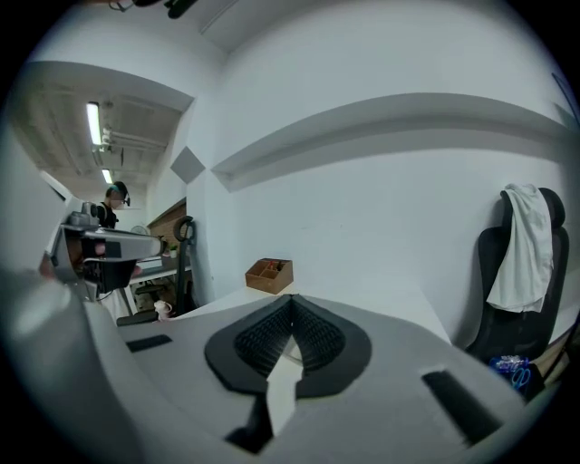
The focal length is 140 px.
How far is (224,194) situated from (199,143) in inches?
15.80

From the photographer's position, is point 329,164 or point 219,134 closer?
point 329,164

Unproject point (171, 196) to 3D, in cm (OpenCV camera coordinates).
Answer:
(-153.3, -42.2, 140.5)

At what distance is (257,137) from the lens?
58.4cm

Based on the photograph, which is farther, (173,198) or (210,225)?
(173,198)

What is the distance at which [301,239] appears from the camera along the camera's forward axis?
2.239ft

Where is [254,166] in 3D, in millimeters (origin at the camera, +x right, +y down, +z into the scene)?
(-237, -404, 819)

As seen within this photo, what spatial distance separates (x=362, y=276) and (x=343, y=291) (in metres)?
0.112

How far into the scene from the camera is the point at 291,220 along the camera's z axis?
2.312ft

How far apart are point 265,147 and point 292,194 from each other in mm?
299

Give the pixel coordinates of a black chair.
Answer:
[504,333]

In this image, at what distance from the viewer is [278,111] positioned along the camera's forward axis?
51.3cm

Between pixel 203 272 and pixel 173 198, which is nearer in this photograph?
pixel 203 272

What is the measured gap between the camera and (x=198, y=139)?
2.389ft

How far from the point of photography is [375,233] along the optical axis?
50.8cm

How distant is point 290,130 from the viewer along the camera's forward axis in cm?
53.5

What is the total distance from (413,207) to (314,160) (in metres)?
0.482

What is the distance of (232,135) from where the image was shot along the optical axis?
68.4 cm
